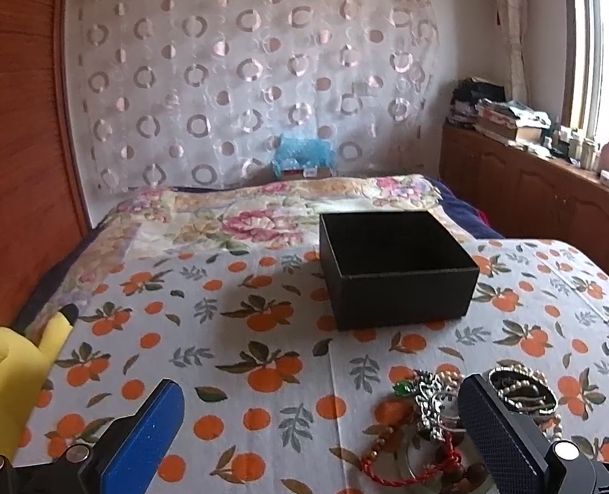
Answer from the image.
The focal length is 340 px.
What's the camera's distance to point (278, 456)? Approx. 18.6 centimeters
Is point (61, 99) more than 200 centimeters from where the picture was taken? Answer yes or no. No
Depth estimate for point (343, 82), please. Approx. 197.1 centimeters
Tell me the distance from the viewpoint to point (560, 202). Approx. 123.2 centimeters
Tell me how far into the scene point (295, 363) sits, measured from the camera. Approx. 25.7 centimeters
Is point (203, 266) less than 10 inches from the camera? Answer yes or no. No
